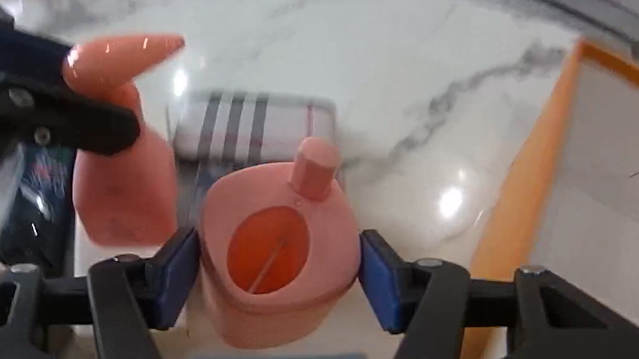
Operator: Depth to the peach bottle at (x=279, y=227), please. Tell me briefly.
Robot: The peach bottle at (x=279, y=227) has a depth from the camera of 127 millimeters.
Operator: The peach bottle at (x=279, y=227): how wide? Tell me briefly.
Robot: Measured across, the peach bottle at (x=279, y=227) comes to 43 millimeters.
